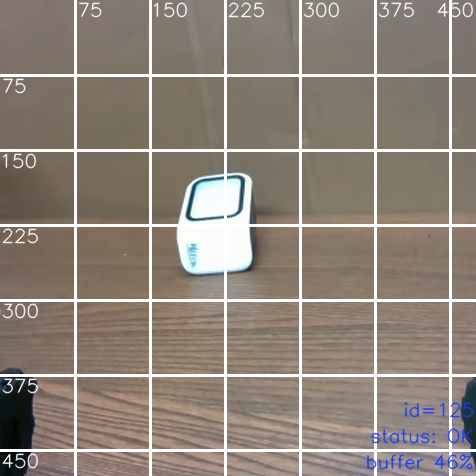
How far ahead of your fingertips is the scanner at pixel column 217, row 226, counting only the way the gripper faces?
Around 39.4 cm

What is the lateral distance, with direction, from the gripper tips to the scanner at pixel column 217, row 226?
Left: 5.2 cm

